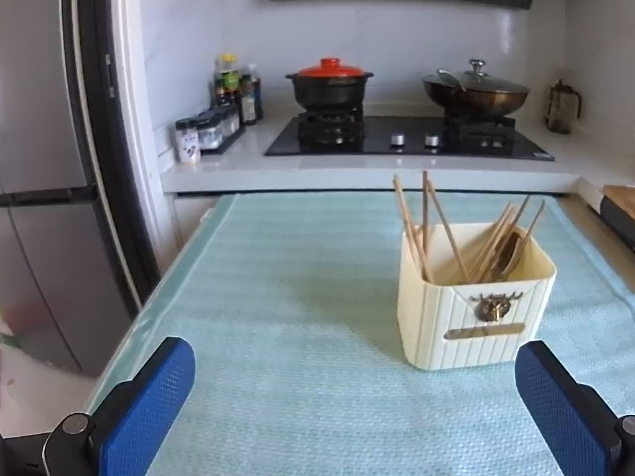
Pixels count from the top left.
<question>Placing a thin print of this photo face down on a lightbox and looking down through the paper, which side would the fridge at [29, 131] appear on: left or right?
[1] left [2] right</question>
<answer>[2] right</answer>
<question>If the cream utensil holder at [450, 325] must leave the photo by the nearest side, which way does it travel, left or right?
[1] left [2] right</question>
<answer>[2] right</answer>
